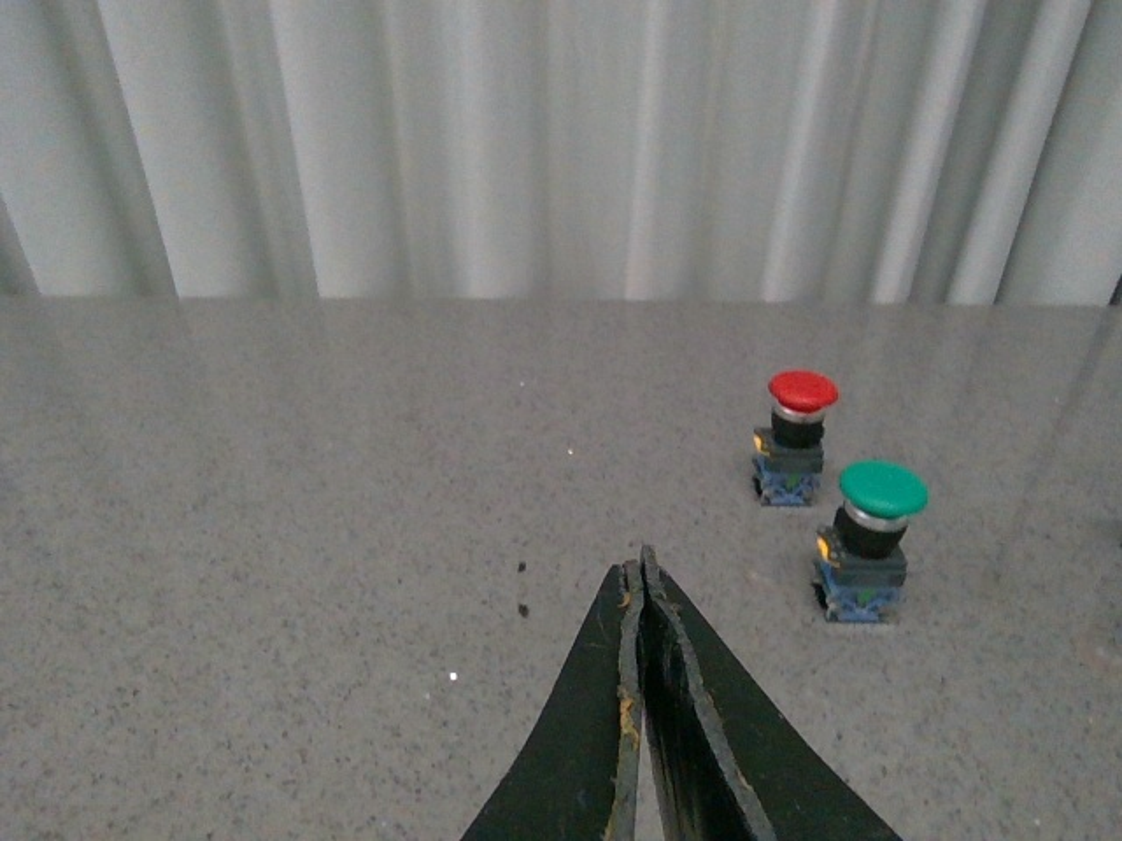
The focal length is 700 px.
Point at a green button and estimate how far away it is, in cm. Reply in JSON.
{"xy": [882, 489], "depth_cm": 30.7}
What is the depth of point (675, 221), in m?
0.686
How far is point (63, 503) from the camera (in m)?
0.425
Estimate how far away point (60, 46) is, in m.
0.632
